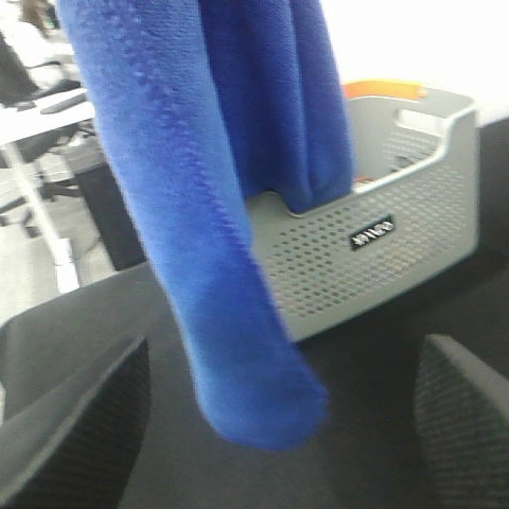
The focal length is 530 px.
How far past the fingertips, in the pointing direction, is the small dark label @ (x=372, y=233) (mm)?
359
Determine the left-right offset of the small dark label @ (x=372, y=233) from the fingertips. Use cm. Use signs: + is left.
-9.2
